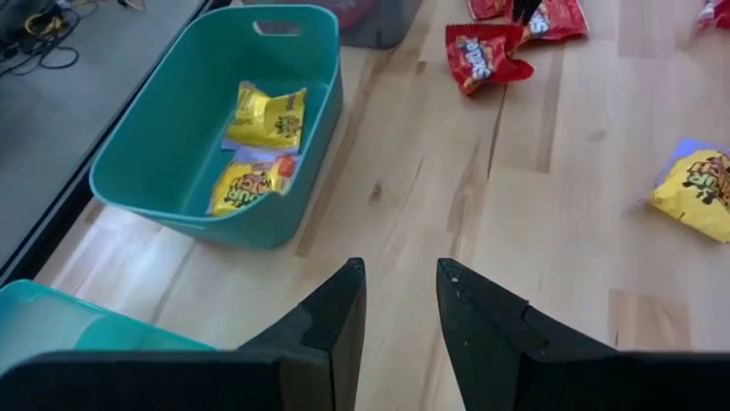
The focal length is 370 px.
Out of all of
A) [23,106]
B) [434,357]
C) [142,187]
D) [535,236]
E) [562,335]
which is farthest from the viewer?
[23,106]

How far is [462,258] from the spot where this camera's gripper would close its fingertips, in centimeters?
16.5

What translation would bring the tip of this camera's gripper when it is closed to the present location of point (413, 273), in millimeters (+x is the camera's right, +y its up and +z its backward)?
(22, -27, -156)

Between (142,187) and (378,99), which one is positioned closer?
(142,187)

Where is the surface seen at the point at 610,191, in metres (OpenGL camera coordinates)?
(0.176, 0.013, -0.267)

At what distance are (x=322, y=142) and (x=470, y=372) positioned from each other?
254 mm

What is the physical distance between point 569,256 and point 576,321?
0.143 ft

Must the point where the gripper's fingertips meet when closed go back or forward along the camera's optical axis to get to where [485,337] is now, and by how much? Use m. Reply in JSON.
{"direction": "back", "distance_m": 0.038}

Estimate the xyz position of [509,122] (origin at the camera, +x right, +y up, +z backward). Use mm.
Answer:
(119, 73, -311)

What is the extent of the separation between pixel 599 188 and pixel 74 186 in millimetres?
453

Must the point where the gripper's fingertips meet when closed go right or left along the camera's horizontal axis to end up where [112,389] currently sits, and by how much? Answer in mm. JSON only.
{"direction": "left", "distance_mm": 35}

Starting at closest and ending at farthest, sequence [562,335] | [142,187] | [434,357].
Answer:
1. [562,335]
2. [434,357]
3. [142,187]

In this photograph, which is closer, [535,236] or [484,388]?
[484,388]

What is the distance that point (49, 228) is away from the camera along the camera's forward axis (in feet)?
1.084

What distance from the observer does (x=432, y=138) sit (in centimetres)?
31.7

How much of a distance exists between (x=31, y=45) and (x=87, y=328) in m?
2.906

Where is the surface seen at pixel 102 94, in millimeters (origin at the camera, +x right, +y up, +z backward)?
(-1371, 592, -1884)

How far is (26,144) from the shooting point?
1.811 metres

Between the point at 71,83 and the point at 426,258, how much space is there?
2486 mm

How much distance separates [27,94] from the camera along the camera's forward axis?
2012 mm

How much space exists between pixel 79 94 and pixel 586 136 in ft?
7.922

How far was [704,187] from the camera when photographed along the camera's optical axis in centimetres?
23.0

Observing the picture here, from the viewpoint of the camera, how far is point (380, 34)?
1.205ft

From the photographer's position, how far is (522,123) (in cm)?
30.8

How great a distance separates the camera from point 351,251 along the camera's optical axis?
28.2 cm

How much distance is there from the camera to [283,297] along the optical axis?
274 mm

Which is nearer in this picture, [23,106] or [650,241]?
[650,241]
